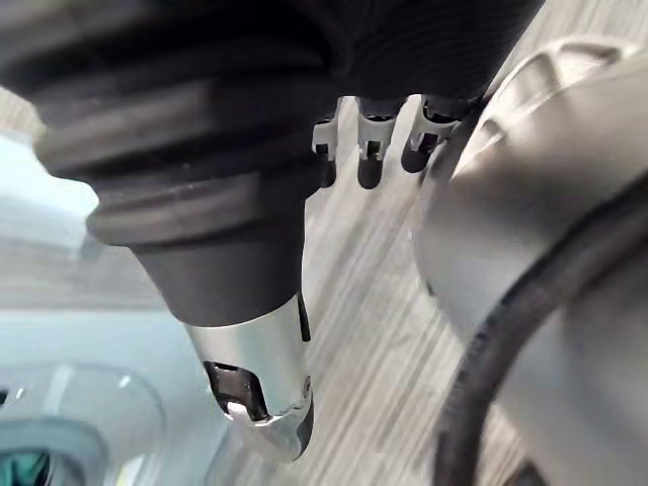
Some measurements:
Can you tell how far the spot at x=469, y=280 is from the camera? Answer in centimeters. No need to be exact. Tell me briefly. Along the camera's viewing axis, the spot at x=469, y=280 is 12 cm out.
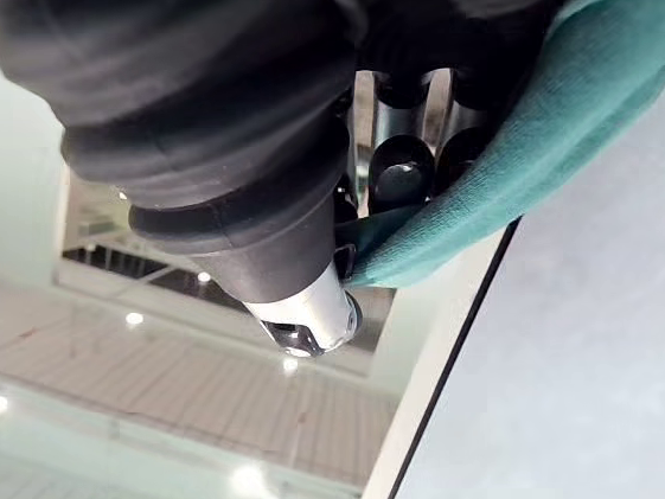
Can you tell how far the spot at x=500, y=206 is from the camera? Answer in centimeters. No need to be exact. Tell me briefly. Along the camera's viewing axis, the spot at x=500, y=206 is 8 cm out.
